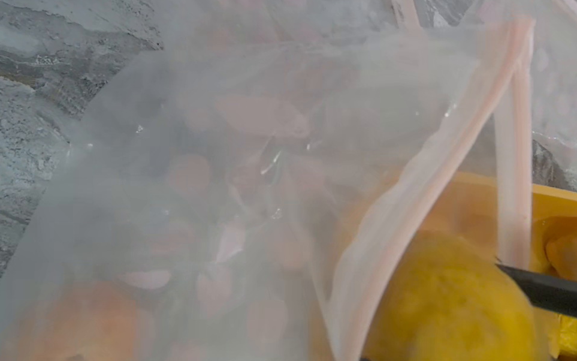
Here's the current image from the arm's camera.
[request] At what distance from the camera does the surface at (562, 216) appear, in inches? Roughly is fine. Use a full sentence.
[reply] Relative to the camera, the surface at (562, 216) sits at a depth of 15 in.
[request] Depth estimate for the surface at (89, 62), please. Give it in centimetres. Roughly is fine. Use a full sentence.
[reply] The distance from the camera to the surface at (89, 62) is 28 cm.
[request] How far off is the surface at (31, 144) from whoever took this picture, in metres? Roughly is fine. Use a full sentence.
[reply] Measured from the camera, the surface at (31, 144) is 0.27 m away.
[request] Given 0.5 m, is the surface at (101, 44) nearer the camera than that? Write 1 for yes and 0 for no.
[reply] 1
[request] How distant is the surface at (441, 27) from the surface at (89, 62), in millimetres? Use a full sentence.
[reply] The real-world distance between the surface at (89, 62) and the surface at (441, 27) is approximately 312 mm.
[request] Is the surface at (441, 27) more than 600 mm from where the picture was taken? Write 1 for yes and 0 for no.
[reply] 0
